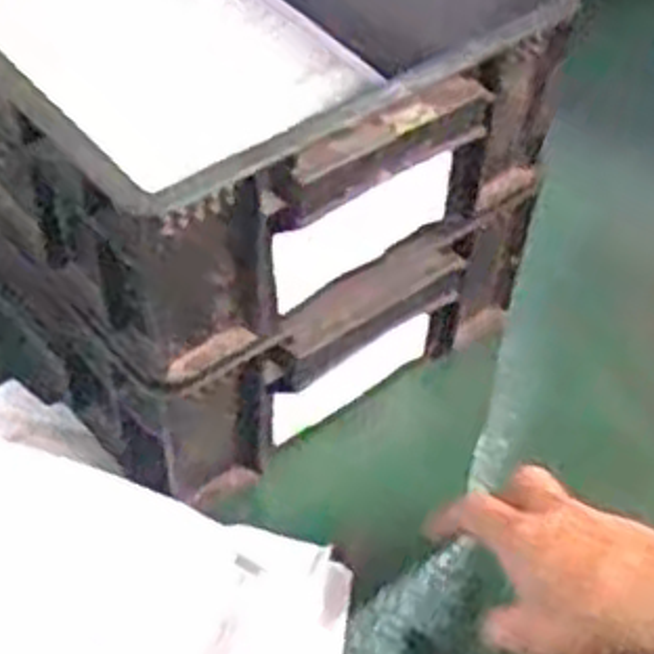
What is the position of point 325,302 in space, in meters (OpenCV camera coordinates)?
(0.000, -0.012, 0.609)

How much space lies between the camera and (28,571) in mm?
626

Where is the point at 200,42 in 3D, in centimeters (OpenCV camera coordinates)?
(-7.6, -17.2, 78.1)

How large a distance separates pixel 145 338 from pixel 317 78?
0.24 m

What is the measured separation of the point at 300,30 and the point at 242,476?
0.878 ft

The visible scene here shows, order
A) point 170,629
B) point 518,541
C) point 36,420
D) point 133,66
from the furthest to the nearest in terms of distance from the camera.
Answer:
point 133,66, point 36,420, point 170,629, point 518,541

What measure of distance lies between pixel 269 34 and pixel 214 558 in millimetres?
319

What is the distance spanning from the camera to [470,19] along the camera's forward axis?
68.9 cm

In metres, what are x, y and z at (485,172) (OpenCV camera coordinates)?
(0.081, -0.079, 0.651)

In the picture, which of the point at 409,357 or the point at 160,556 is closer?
the point at 160,556

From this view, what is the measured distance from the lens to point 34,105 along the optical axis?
530 millimetres

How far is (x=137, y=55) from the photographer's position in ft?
2.60

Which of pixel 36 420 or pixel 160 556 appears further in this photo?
pixel 36 420

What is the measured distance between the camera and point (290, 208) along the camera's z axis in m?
0.54

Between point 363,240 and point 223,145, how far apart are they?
15.1 cm

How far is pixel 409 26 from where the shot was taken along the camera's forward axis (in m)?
0.72

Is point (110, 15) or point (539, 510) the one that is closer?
point (539, 510)

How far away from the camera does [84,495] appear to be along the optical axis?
0.64 meters

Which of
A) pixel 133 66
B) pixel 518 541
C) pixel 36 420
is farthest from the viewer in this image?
pixel 133 66

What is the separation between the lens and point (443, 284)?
66.7 cm

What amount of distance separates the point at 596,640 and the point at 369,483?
0.20 m

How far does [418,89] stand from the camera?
1.796 ft

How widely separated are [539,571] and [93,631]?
0.726ft
